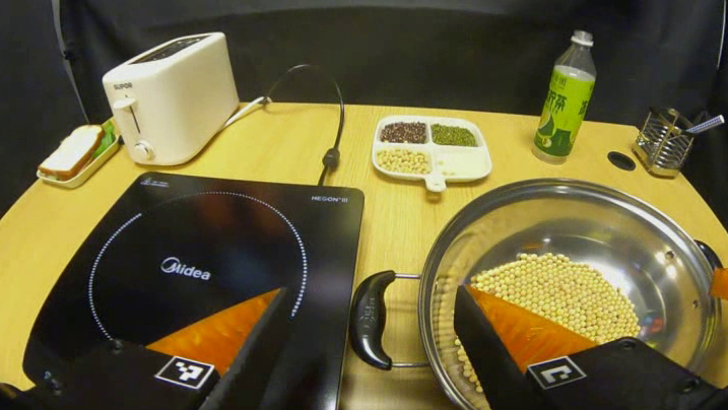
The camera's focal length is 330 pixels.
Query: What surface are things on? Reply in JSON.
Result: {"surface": "table", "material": "light wood"}
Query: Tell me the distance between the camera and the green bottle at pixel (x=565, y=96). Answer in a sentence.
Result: That's 33.0 cm.
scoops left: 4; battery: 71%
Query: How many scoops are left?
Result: 4 scoops
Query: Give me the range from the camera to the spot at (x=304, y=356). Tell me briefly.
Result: Roughly 18.3 cm from the viewpoint.
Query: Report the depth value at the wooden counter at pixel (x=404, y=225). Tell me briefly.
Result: 33.0 cm or so.
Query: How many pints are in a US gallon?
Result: There are 8 pints in a US gallon.
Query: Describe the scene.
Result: A light wooden table holds a black Midea cooktop, a white toaster, and a metal pot with pale round beans in it. Behind them are a divided white dish of beans and grains, a bottle with a green label, a small metal holder, and a dish with bread. Two gripper fingers with orange pads reach in from the bottom, and dark fabric hangs behind the table.
